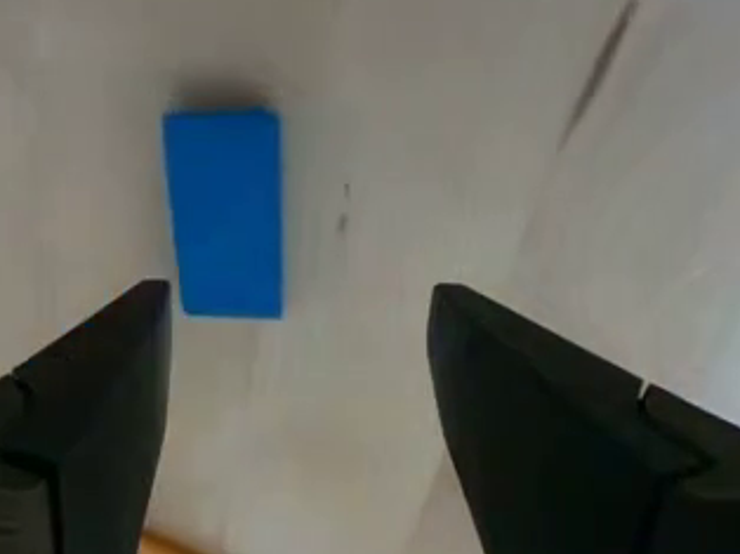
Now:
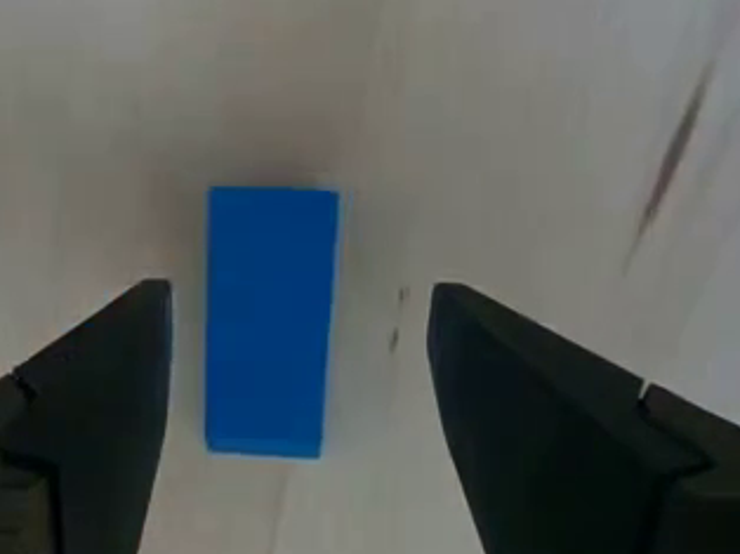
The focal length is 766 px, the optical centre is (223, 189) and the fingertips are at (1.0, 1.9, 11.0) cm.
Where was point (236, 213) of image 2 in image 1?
[189, 137]
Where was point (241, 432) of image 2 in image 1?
[212, 303]
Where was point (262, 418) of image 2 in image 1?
[230, 291]
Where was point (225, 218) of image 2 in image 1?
[179, 142]
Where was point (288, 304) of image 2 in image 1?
[239, 211]
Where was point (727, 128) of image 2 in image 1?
[662, 28]
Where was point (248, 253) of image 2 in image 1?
[198, 172]
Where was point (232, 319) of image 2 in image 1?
[190, 226]
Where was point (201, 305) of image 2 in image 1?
[166, 212]
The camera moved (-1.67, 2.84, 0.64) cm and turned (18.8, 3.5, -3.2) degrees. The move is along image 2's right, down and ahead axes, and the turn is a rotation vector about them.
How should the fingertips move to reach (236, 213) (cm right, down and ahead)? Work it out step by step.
Same point in image 1: (189, 137)
Lens distortion: small
Corrected for the turn = (189, 137) rotated by (-18.8, -3.5, 3.2) degrees = (135, 390)
Parallax in y = 390 - 213 = 177 px
Pixels from centre = 390 - 189 = 201 px
Depth = (focal length * move down - pixels from centre * move ahead) / parallax = (766 * 2.84 - 201 * 0.64) / 177 = (2175.44 - 128.64) / 177 = 2046.8 / 177 = 11.6 cm
Right of the camera = (x - centre x) * depth / focal length = (236 - 223) * 11.6 / 766 = 0.2 cm
Down from the camera = (y - centre y) * depth / focal length = (213 - 189) * 11.6 / 766 = 0.4 cm
Offset = (right, down, depth) - fingertips = (0.2, 0.4, 11.6) - (1.0, 1.9, 11.0) = (-0.8, -1.5, 0.6) cm
Between the fingers? maybe
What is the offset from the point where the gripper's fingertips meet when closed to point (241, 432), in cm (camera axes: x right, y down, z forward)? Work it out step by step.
Same point in image 1: (212, 303)
Lens distortion: small
Corrected for the turn = (212, 303) rotated by (-18.8, -3.5, 3.2) degrees = (146, 582)
Parallax in y = 582 - 432 = 150 px
Pixels from centre = 582 - 189 = 393 px
Depth = (focal length * move down - pixels from centre * move ahead) / parallax = (766 * 2.84 - 393 * 0.64) / 150 = (2175.44 - 251.52) / 150 = 1923.92 / 150 = 12.8 cm
Right of the camera = (x - centre x) * depth / focal length = (241 - 223) * 12.8 / 766 = 0.3 cm
Down from the camera = (y - centre y) * depth / focal length = (432 - 189) * 12.8 / 766 = 4.1 cm
Offset = (right, down, depth) - fingertips = (0.3, 4.1, 12.8) - (1.0, 1.9, 11.0) = (-0.7, 2.2, 1.8) cm
Between the fingers? no
